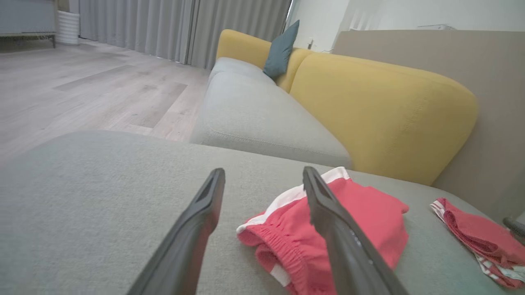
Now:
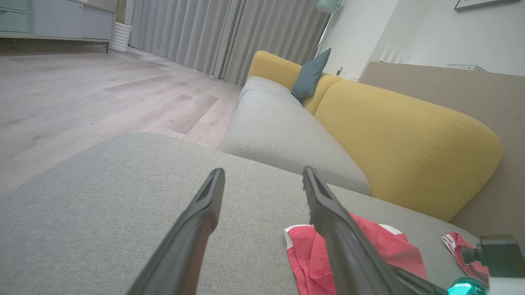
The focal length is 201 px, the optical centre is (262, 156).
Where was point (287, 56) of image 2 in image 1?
[255, 33]
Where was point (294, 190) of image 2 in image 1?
[271, 176]
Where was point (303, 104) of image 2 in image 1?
[277, 82]
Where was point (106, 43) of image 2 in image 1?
[52, 36]
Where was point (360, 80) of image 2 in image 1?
[332, 52]
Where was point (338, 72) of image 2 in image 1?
[309, 45]
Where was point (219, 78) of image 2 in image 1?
[186, 63]
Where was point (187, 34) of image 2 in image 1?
[144, 18]
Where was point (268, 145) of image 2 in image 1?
[241, 129]
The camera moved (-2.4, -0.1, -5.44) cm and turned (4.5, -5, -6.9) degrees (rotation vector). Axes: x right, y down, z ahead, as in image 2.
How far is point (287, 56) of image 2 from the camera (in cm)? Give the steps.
Same point in image 1: (255, 33)
Lens distortion: small
Without the rotation = (255, 33) rotated by (-4.5, 5, 6.9) degrees = (286, 54)
Parallax in y = 54 - 56 = -2 px, too small to triangulate
Depth ~ 341.9 cm
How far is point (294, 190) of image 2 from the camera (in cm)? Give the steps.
Same point in image 1: (271, 176)
Lens distortion: small
Without the rotation = (271, 176) rotated by (-4.5, 5, 6.9) degrees = (285, 194)
Parallax in x = 285 - 294 = -9 px, too small to triangulate
Depth ~ 41.9 cm
